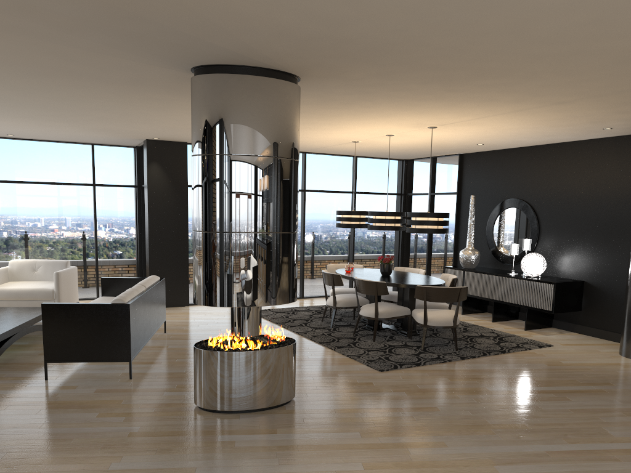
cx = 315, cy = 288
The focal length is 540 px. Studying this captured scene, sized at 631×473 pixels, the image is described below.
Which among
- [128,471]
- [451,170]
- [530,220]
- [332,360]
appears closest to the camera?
[128,471]

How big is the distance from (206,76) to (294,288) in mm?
1801

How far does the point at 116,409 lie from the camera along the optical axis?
452cm

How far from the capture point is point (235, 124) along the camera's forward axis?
4.13m

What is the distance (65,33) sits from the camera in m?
3.42

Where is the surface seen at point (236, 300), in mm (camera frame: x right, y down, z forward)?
(-628, 92, 4317)

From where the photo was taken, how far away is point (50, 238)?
9343mm

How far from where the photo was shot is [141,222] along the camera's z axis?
32.3ft

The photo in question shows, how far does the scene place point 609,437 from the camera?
4.16 metres

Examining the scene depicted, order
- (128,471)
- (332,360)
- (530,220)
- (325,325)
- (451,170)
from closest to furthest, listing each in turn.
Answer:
(128,471) → (332,360) → (325,325) → (530,220) → (451,170)

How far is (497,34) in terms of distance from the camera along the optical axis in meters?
3.26

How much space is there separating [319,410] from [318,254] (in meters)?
6.12

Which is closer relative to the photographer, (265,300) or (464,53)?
(464,53)

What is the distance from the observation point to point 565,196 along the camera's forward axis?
26.0ft

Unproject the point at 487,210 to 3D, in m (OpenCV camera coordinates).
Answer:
(2.93, -1.33, 9.25)

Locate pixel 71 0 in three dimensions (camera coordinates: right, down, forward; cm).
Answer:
(-128, -152, 287)

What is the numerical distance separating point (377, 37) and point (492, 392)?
11.0 feet

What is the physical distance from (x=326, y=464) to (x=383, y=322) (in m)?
4.75

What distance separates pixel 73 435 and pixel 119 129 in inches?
198

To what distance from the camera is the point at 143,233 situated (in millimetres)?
9863

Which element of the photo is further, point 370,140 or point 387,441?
point 370,140

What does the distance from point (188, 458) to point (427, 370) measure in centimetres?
301

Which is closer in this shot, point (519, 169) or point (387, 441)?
point (387, 441)
